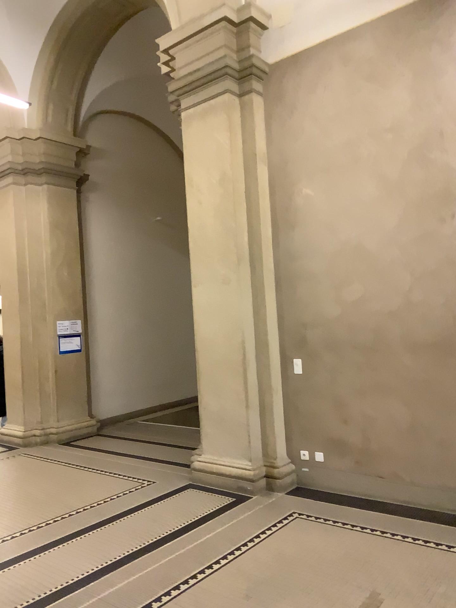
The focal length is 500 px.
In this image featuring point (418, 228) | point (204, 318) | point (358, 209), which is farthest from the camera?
point (204, 318)

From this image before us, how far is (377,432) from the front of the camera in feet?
14.6

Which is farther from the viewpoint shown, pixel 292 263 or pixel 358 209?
pixel 292 263

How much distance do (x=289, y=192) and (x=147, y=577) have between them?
11.5 ft

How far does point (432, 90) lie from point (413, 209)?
96 cm

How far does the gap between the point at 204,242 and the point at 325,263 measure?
1189 millimetres

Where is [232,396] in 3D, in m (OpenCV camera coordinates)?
(0.06, 0.98, 4.98)

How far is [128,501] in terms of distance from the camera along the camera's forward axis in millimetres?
4621

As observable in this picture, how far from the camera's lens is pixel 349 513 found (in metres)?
4.12

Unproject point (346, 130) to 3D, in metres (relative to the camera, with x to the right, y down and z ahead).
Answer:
(1.09, -1.52, 4.60)

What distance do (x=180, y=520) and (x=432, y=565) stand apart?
1924 mm

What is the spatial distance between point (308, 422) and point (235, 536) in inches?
57.5

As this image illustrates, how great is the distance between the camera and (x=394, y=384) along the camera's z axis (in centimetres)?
436

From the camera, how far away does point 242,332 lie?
4.98 metres

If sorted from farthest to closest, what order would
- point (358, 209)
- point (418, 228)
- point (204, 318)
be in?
1. point (204, 318)
2. point (358, 209)
3. point (418, 228)

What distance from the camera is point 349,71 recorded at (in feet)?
15.1

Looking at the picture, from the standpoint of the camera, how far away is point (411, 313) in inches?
168

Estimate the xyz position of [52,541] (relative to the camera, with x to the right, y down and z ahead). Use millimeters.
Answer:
(-1340, 1872, 3871)

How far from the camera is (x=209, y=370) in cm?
497

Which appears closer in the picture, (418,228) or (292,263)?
(418,228)

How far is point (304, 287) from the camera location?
490 cm

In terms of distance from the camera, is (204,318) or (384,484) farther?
(204,318)

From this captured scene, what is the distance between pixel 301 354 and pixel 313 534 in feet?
5.60
